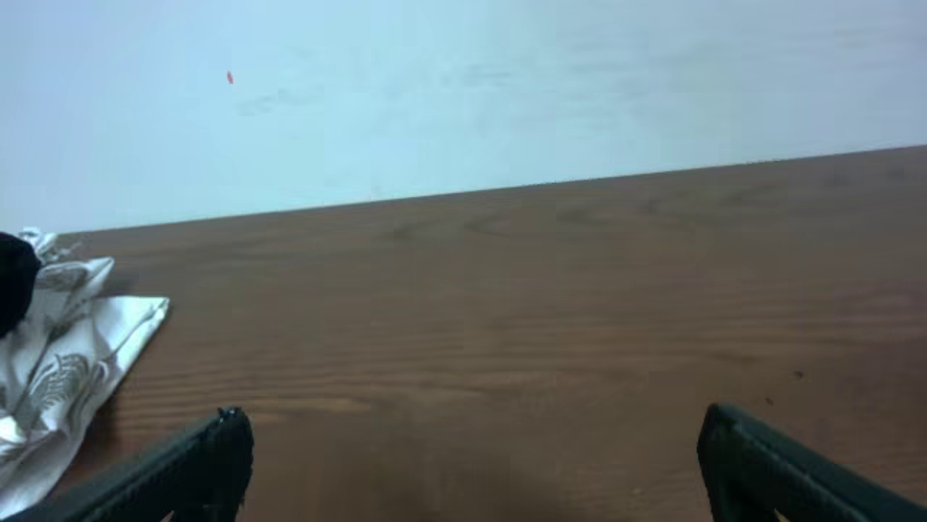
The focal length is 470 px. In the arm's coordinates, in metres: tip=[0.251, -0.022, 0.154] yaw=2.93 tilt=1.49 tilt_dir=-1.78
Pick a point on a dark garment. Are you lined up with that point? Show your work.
Dark garment: pixel (21, 263)
Where the gripper would land if it went straight down: below the picture
Offset right in the picture ≈ -0.307 m
Offset up in the picture ≈ 0.206 m
Picture right, in the arm's axes = (cos(yaw), sin(yaw)) = (cos(2.93), sin(2.93)) = (-0.978, 0.210)
Picture up, in the arm's axes = (-sin(yaw), cos(yaw)) = (-0.210, -0.978)
Move = offset right * picture right + offset up * picture up = -0.307 * (-0.978, 0.210) + 0.206 * (-0.210, -0.978) = (0.257, -0.266) m
Target = tip + move = (0.251, -0.022) + (0.257, -0.266) = (0.508, -0.288) m
Distance to move = sqrt(0.257^2 + (-0.266)^2) = 0.370 m
Lined up (within 0.02 m)? 0.370 >= 0.02, so no
